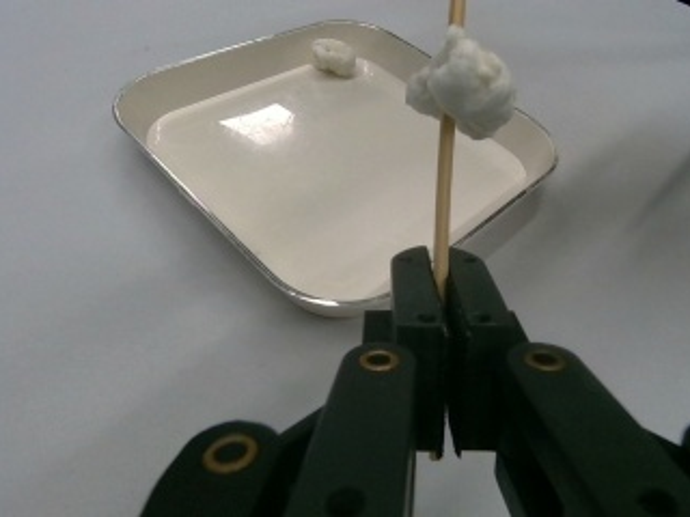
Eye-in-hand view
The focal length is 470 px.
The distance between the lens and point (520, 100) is 0.262 meters.
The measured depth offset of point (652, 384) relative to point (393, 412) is 0.093 meters.
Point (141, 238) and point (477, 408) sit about 0.142 meters from each other.
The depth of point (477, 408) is 0.076 meters.
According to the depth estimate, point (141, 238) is 0.176 meters from the camera.
